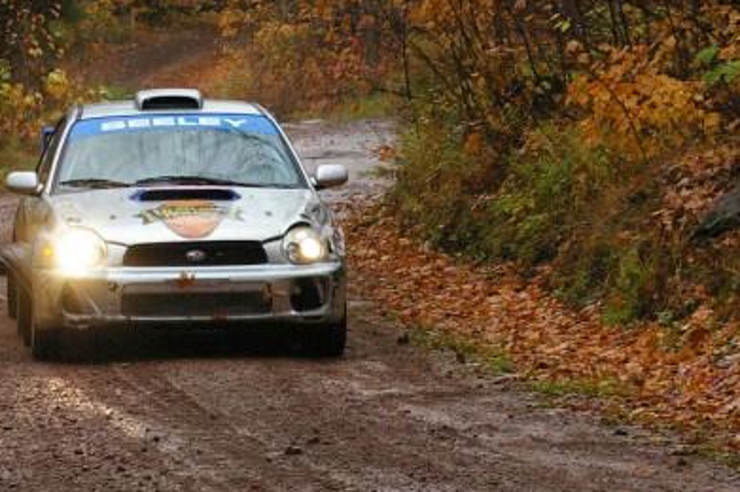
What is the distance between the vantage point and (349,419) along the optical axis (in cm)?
2134

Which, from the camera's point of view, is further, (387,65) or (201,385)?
(387,65)

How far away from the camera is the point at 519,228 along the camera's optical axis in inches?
1416

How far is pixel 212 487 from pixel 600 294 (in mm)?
14015

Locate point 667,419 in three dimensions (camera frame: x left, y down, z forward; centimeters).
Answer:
(-176, 102, 2207)

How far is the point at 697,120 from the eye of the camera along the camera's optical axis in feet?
108

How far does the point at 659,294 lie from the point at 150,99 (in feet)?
14.0

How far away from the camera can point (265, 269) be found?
82.9 feet

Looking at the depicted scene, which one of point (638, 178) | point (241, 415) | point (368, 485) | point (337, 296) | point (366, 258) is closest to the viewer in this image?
point (368, 485)

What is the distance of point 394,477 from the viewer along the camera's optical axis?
1791 centimetres

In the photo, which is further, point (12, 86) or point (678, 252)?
point (12, 86)

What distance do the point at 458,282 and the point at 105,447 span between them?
1640 centimetres

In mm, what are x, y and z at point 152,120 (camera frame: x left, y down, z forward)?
(1649, -953, 28345)

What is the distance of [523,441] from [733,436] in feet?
4.41

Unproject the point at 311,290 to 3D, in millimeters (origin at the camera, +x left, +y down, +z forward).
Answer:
(400, 304, 25492)

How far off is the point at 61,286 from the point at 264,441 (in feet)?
18.2

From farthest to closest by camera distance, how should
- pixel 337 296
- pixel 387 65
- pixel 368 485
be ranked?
1. pixel 387 65
2. pixel 337 296
3. pixel 368 485

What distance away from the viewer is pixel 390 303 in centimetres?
3390

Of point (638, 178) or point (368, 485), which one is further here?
point (638, 178)

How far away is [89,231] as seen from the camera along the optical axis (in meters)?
25.3

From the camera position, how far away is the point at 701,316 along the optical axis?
89.7 feet

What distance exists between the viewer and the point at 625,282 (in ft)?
98.4

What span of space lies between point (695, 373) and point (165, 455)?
258 inches
